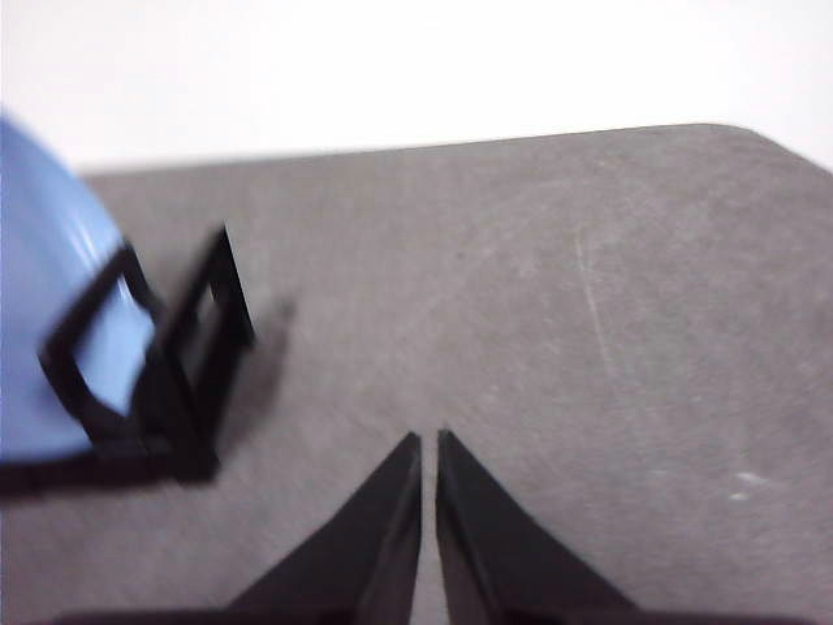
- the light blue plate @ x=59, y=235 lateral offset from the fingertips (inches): left 8
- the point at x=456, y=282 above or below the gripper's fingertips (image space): above
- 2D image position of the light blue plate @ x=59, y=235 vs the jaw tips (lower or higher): higher
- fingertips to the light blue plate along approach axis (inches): 9
